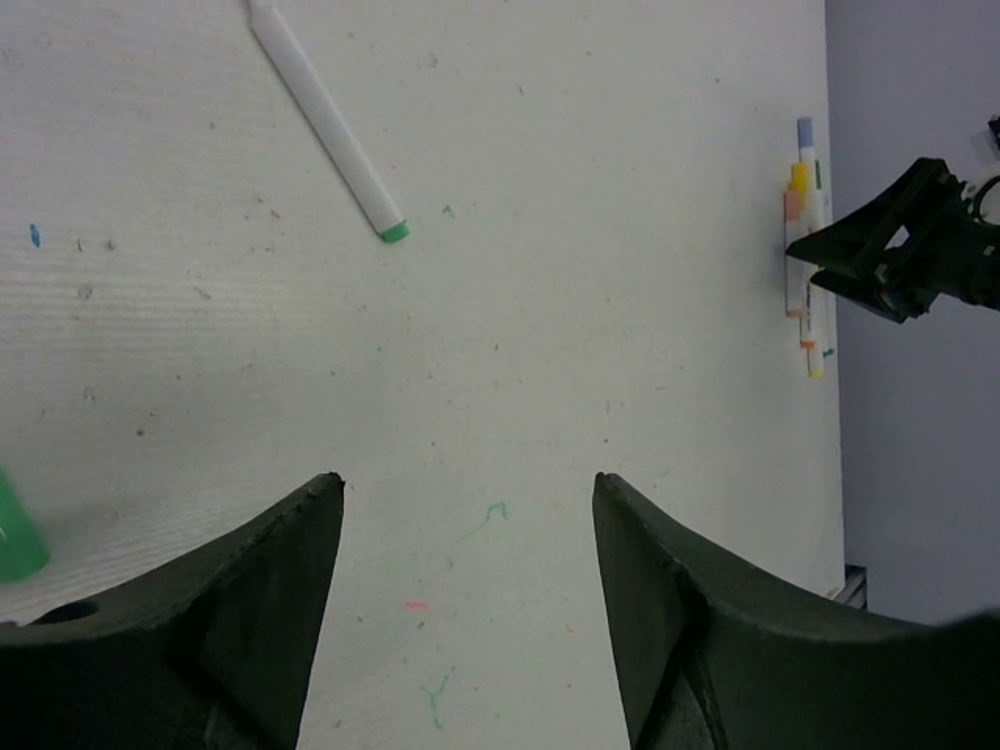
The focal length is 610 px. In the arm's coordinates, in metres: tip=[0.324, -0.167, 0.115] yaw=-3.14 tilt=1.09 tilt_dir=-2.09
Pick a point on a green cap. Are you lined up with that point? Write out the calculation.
Green cap: at (25, 546)
Where the gripper would land if lowered vertically: (282, 452)
Offset right in the image ≈ -0.077 m
Offset up in the image ≈ -0.021 m
Image right, in the arm's axes = (cos(yaw), sin(yaw)) = (cos(-3.14), sin(-3.14)) = (-1.000, -0.002)
Image up, in the arm's axes = (-sin(yaw), cos(yaw)) = (0.002, -1.000)
Move = offset right * image right + offset up * image up = -0.077 * (-1.000, -0.002) + (-0.021) * (0.002, -1.000) = (0.077, 0.021) m
Goal = tip + move = (0.324, -0.167) + (0.077, 0.021) = (0.401, -0.146) m
Distance to move = sqrt(0.077^2 + 0.021^2) = 0.080 m
Lined up (within 0.02 m)? 0.080 >= 0.02, so no
